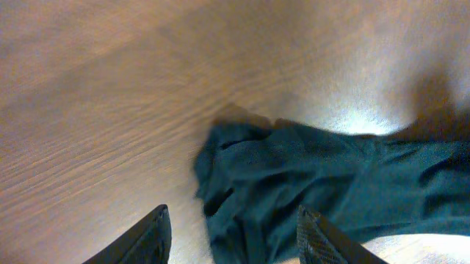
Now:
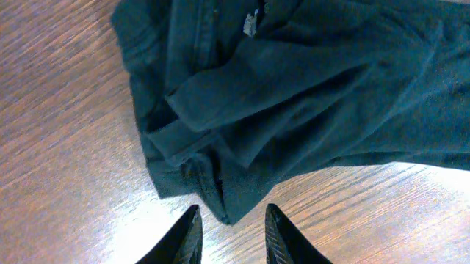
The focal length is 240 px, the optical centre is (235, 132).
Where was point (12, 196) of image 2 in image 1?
[81, 199]
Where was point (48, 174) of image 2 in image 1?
[108, 185]
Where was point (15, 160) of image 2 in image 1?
[91, 174]
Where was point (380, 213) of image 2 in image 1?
hidden
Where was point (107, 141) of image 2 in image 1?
[152, 165]
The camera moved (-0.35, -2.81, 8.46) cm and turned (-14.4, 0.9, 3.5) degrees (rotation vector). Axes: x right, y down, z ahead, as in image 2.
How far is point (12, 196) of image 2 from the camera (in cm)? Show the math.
Same point in image 1: (81, 199)
Lens distortion: small
With the camera's turn undone = (81, 199) rotated by (14.4, -0.9, -3.5) degrees = (85, 146)
Shift in x = 85 - 12 = 73 px
Pixels from centre = 85 - 235 = -150 px
Depth = (focal length · move right - pixels from centre · move ahead) / shift = (240 · (-0.35) - (-150) · 8.46) / 73 = (-84 - (-1269)) / 73 = 1185 / 73 = 16.2 cm
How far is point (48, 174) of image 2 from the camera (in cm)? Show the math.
Same point in image 1: (108, 185)
Lens distortion: small
With the camera's turn undone = (108, 185) rotated by (14.4, -0.9, -3.5) degrees = (108, 132)
Shift in x = 108 - 48 = 60 px
Pixels from centre = 108 - 235 = -127 px
Depth = (focal length · move right - pixels from centre · move ahead) / shift = (240 · (-0.35) - (-127) · 8.46) / 60 = (-84 - (-1074.42)) / 60 = 990.42 / 60 = 16.5 cm
